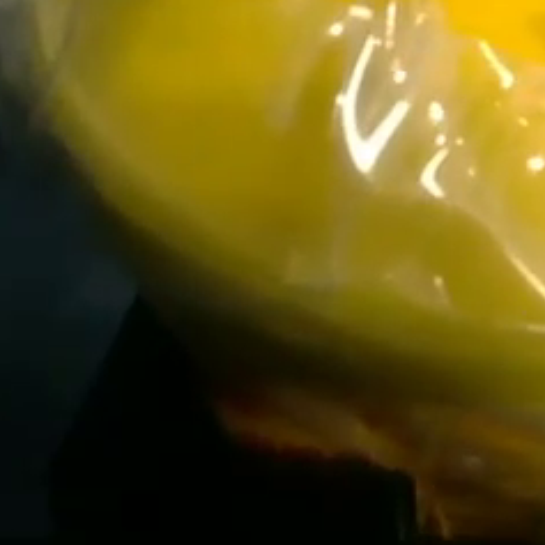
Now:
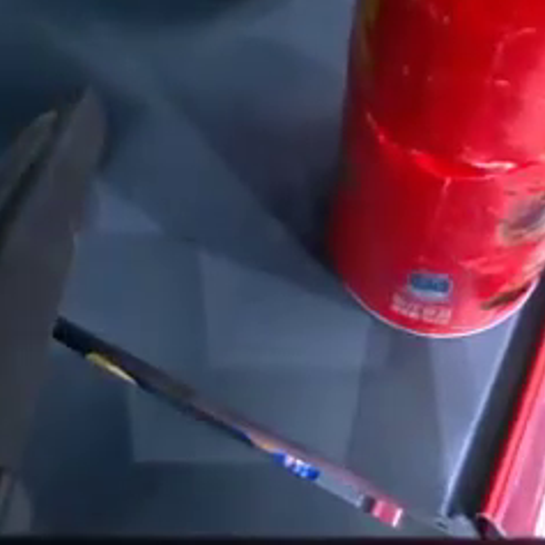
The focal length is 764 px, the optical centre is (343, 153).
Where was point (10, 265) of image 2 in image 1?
on the gripper
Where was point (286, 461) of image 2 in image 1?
out of view
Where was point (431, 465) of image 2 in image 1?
out of view
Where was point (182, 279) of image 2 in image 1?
out of view
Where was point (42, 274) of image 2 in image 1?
on the gripper
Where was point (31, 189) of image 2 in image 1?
on the gripper
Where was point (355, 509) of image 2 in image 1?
out of view
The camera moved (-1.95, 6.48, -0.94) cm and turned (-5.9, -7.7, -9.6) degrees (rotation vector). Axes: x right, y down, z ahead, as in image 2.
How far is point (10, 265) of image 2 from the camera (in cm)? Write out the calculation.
Same point in image 1: it moves with the camera, so can't triangulate
Estimated depth ≈ 9.2 cm
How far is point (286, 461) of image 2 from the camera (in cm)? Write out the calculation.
Same point in image 1: out of view, so can't triangulate
Estimated depth ≈ 19.8 cm
